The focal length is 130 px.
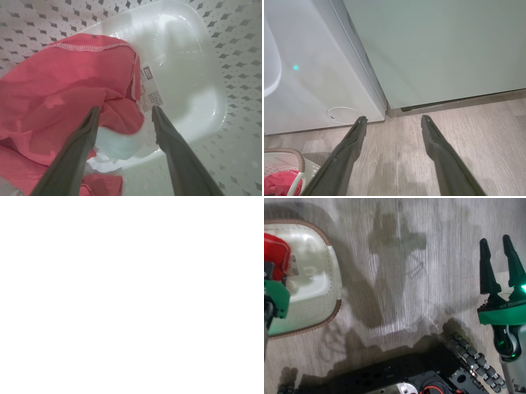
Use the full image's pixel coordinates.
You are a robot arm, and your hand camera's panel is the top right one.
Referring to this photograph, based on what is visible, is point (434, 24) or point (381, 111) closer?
point (434, 24)

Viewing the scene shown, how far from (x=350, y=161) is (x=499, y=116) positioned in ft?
1.58

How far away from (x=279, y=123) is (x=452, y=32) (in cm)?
60.2

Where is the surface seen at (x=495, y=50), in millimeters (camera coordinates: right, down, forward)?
(190, -89, 248)

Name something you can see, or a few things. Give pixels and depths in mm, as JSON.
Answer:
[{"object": "pale green cabinet", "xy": [450, 48], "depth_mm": 241}, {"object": "washing machine", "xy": [308, 81], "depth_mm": 288}, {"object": "wood-look floor", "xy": [491, 141], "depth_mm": 369}]

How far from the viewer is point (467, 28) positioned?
0.695 feet

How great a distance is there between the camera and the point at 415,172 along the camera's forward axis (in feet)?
1.19

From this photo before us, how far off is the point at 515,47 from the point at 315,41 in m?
0.36

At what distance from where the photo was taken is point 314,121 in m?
0.45

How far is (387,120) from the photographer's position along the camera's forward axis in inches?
18.98

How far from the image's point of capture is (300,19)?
183 millimetres

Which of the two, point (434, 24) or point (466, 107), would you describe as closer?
point (434, 24)

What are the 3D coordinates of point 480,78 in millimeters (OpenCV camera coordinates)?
(199, -46, 308)

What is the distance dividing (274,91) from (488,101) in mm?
626

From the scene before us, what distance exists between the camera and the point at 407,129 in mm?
442

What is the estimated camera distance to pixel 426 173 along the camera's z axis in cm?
35.4

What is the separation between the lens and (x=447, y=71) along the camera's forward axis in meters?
0.28

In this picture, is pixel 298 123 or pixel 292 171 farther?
pixel 298 123
